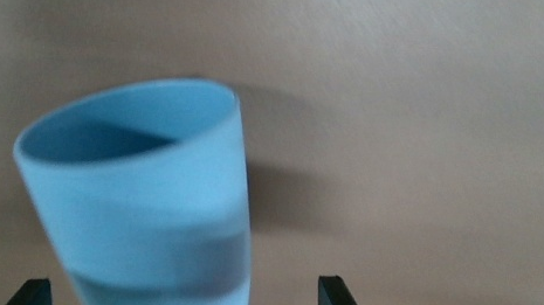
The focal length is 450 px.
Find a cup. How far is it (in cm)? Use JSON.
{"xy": [133, 171], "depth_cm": 12.4}
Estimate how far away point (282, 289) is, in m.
0.216
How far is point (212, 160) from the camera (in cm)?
13.5
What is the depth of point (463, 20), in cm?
17.6
